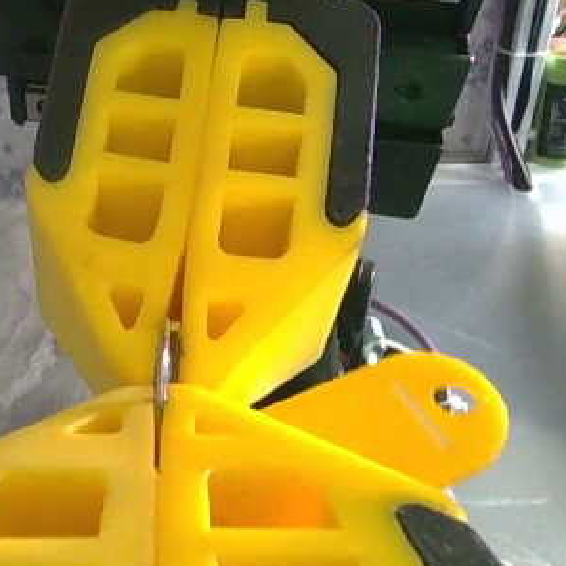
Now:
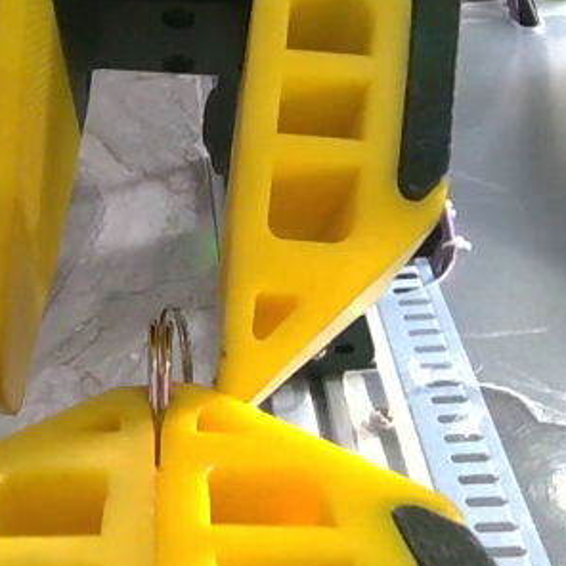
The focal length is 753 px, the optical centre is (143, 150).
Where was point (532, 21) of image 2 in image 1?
[526, 187]
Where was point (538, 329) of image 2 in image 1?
[536, 500]
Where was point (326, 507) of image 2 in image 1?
on the gripper
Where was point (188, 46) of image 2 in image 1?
moved
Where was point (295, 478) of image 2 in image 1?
on the gripper
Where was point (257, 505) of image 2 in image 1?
on the gripper
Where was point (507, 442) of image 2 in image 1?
out of view
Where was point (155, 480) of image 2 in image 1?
on the gripper
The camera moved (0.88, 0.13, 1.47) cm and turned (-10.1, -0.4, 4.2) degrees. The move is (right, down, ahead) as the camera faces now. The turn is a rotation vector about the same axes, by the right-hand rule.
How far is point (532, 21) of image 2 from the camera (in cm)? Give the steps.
Match in image 1: (526, 187)
Lens distortion: small
Without the rotation = (526, 187) rotated by (10.1, 0.4, -4.2) degrees = (533, 25)
Parallax in y = 25 - 21 = 4 px, too small to triangulate
Estimated depth ~ 66.2 cm
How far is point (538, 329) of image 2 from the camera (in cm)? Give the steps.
Match in image 1: (536, 500)
Lens distortion: too large to triangulate
Estimated depth ~ 42.0 cm
